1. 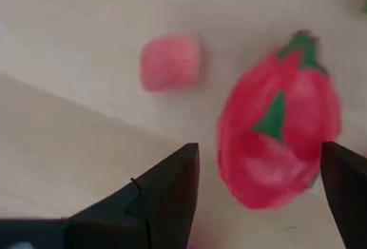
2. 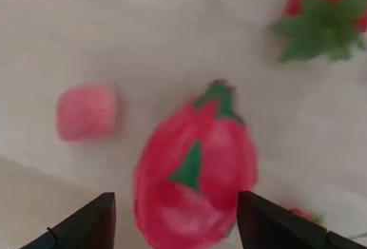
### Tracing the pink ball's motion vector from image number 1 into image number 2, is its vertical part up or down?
Down.

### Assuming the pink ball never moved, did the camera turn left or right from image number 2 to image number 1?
Left.

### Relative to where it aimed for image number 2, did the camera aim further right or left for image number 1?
Left.

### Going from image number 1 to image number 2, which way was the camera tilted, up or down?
Up.

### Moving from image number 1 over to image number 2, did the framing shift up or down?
Up.

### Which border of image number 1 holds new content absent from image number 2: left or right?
Left.

